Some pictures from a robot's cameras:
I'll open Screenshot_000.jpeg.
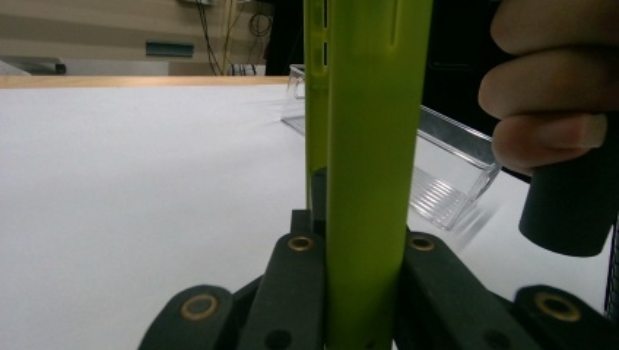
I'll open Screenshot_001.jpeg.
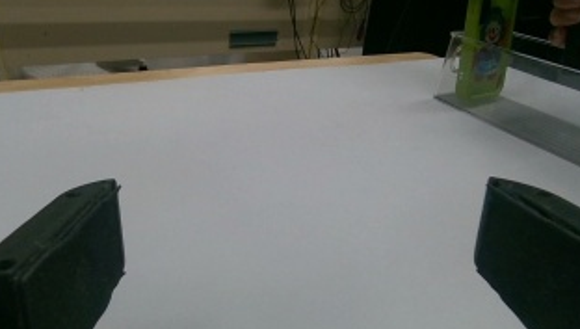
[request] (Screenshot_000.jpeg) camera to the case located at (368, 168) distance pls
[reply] The distance between the lens and the case located at (368, 168) is 6 cm.
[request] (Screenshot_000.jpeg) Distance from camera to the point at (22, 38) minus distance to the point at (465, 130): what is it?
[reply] The point at (22, 38) is more remote from the camera than the point at (465, 130) by 73 cm.
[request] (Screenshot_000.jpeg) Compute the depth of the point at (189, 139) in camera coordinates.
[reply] In camera coordinates, the point at (189, 139) has a depth of 32 cm.
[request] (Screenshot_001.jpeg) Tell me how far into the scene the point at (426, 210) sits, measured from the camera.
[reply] The point at (426, 210) is at a depth of 28 cm.
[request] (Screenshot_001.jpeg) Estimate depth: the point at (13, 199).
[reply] The camera is separated from the point at (13, 199) by 22 cm.
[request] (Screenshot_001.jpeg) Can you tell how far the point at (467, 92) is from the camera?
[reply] The camera sees the point at (467, 92) at a depth of 45 cm.
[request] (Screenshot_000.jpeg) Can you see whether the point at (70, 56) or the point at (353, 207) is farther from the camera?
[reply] Between the point at (70, 56) and the point at (353, 207), the greater distance from the camera belongs to the point at (70, 56).
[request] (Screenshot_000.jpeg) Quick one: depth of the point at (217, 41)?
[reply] The camera is separated from the point at (217, 41) by 155 cm.
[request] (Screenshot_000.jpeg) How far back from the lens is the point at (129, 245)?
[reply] Measured from the camera, the point at (129, 245) is 19 cm away.
